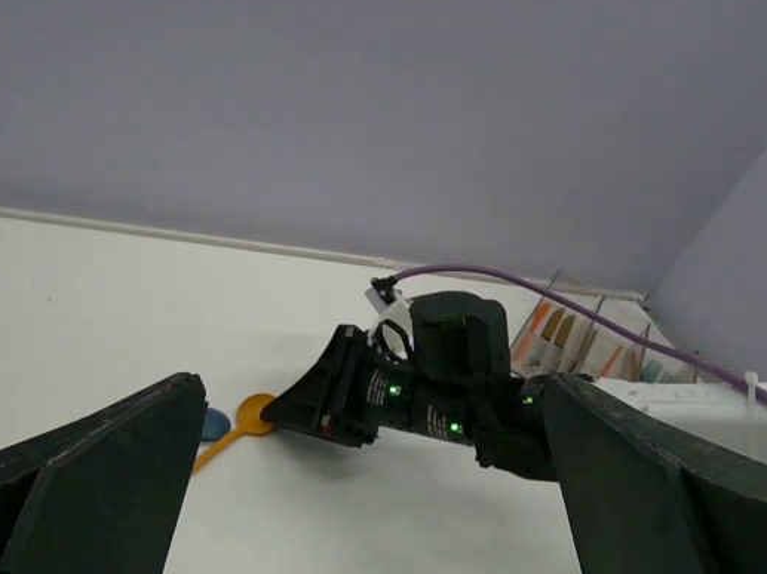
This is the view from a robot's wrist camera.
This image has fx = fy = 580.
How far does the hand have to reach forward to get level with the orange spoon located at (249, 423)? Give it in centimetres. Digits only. 18.9
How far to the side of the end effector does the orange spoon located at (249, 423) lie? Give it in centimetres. 13.0 left
